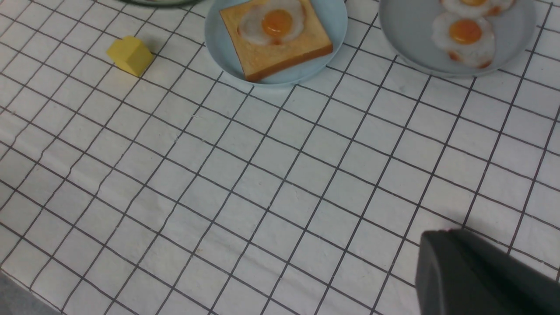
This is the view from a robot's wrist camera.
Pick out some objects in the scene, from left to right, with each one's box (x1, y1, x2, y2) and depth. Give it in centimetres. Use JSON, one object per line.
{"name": "white checkered tablecloth", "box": [0, 0, 560, 315], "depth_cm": 48.2}
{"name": "yellow block", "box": [106, 36, 153, 77], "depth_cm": 50.9}
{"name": "light blue plate", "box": [205, 0, 348, 87], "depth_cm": 52.9}
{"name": "bread slice", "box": [220, 0, 333, 82], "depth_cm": 49.4}
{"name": "fried egg", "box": [238, 0, 305, 46], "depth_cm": 51.0}
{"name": "gray plate", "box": [379, 0, 536, 77], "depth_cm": 51.8}
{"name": "fried egg", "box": [432, 12, 495, 69], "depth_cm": 49.1}

